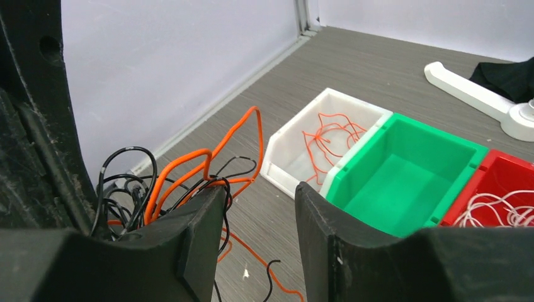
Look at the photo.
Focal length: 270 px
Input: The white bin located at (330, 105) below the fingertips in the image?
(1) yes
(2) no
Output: 2
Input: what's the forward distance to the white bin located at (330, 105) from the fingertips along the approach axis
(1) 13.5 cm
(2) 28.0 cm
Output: 2
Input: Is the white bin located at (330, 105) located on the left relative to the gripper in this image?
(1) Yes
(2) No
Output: 2
